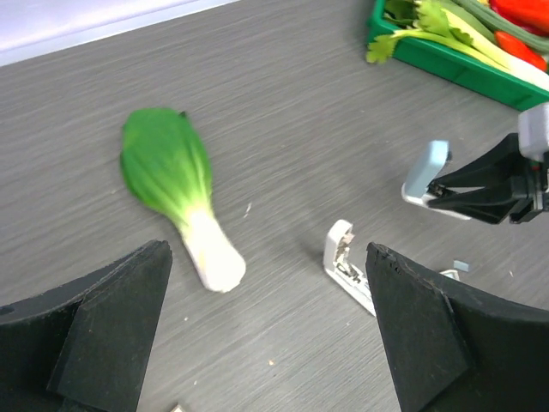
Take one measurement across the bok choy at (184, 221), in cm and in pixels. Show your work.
Physical size ≈ 22.5 cm
Edge pixels: (145, 109), (208, 289)
Size in the image = √((208 - 145)² + (289 - 109)²) = 191 px
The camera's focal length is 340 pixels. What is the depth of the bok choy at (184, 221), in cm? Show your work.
Distance from the camera = focal length · physical size / size in the image = 340 · 22.5 / 191 = 40.1 cm
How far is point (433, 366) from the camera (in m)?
0.089
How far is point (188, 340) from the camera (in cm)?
40.3
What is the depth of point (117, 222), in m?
0.424
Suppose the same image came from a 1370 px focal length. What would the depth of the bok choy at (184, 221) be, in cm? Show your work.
Distance from the camera = focal length · physical size / size in the image = 1370 · 22.5 / 191 = 161.4 cm
